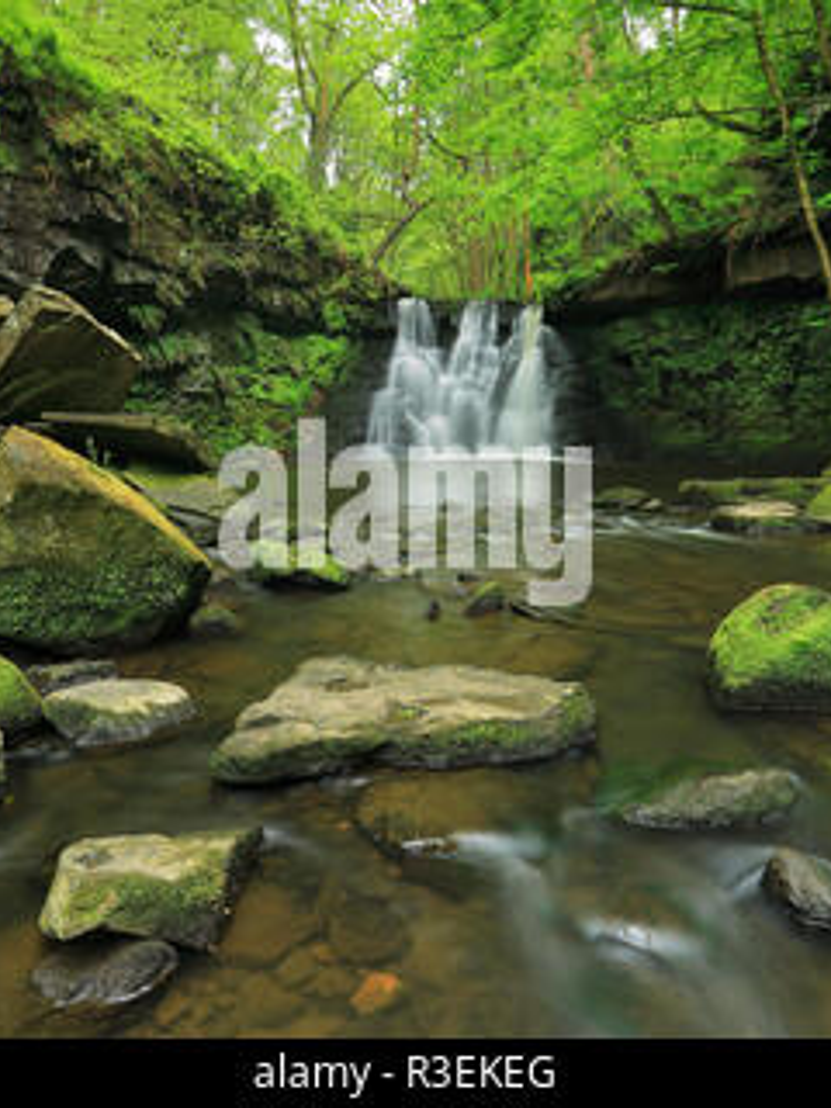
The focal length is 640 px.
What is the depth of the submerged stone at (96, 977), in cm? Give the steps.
Edge pixels: (33, 984), (180, 961)
True size: about 36.1 cm
Size in the image = sqrt((180 - 33)^2 + (984 - 961)^2) = 149 px
Distance from the camera = focal length * true size / size in the image = 640 * 36.1 / 149 = 155.1 cm
